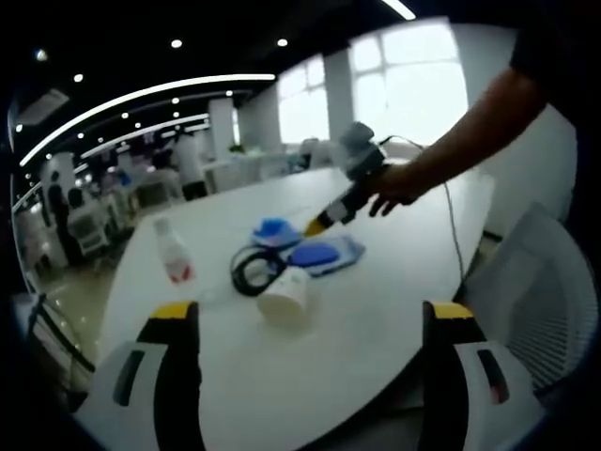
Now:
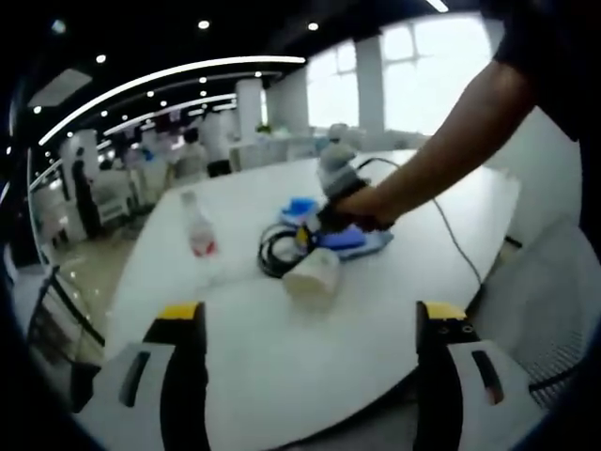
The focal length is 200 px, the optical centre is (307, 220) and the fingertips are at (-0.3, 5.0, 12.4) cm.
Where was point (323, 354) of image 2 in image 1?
[303, 370]
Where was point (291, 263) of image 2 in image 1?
[263, 285]
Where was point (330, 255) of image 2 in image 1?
[300, 273]
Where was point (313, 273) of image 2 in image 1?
[286, 292]
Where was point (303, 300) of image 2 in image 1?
[278, 320]
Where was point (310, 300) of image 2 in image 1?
[285, 319]
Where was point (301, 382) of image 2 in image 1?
[285, 398]
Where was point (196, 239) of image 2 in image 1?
[171, 265]
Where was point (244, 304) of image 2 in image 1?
[222, 328]
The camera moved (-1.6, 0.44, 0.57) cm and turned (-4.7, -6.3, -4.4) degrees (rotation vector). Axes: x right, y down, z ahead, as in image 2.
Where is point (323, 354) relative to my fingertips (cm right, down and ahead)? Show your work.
Same point in image 1: (303, 370)
Lens distortion: too large to triangulate
Depth by eye ≈ 21.1 cm
Right of the camera ≈ 2.0 cm
Down from the camera ≈ 17.0 cm
From the fingertips = (right, down, depth) - fingertips = (2.0, 17.0, 21.1) - (-0.3, 5.0, 12.4) = (2.3, 12.0, 8.7) cm
Between the fingers? no
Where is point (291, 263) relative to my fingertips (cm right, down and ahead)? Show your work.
Same point in image 1: (263, 285)
Lens distortion: small
With the camera's turn undone = (263, 285) rotated by (4.7, 6.3, 4.4) degrees = (282, 264)
Parallax in x = 282 - 291 = -9 px, too small to triangulate
Depth by eye ≈ 36.0 cm
Right of the camera ≈ -3.0 cm
Down from the camera ≈ 7.9 cm
From the fingertips = (right, down, depth) - fingertips = (-3.0, 7.9, 36.0) - (-0.3, 5.0, 12.4) = (-2.7, 2.9, 23.6) cm
Between the fingers? no
